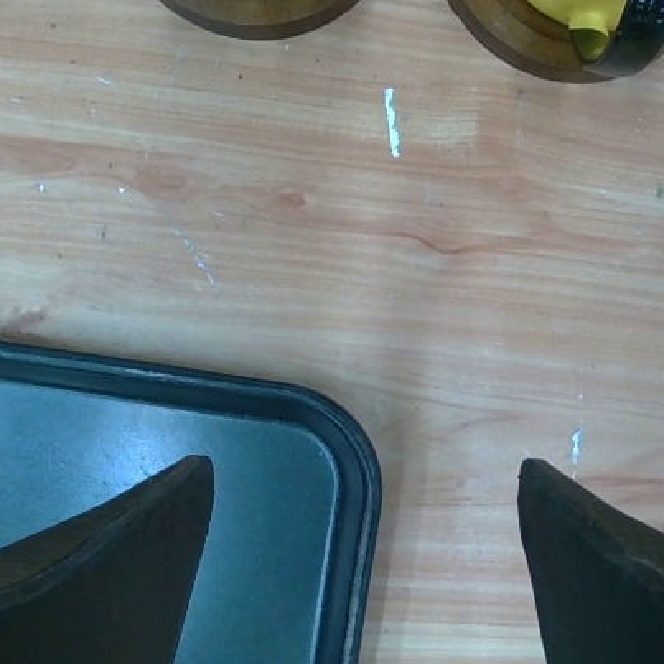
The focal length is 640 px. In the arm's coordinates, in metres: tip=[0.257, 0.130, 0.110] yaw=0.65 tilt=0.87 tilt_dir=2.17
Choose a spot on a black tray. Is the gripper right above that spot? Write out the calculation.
Black tray: pixel (117, 476)
Where the gripper would land: (360, 447)
Gap right in the image ≈ -0.090 m
Gap up in the image ≈ -0.012 m
Image right, in the arm's axes = (cos(yaw), sin(yaw)) = (cos(0.65), sin(0.65)) = (0.796, 0.605)
Image up, in the arm's axes = (-sin(yaw), cos(yaw)) = (-0.605, 0.796)
Move = gap right × image right + gap up × image up = -0.090 × (0.796, 0.605) + (-0.012) × (-0.605, 0.796) = (-0.064, -0.064) m
Target = tip + move = (0.257, 0.130) + (-0.064, -0.064) = (0.193, 0.066) m
Length of the move = √((-0.064)² + (-0.064)²) = 0.091 m
Lined up (within 0.02 m)? 0.091 ≥ 0.02, so no
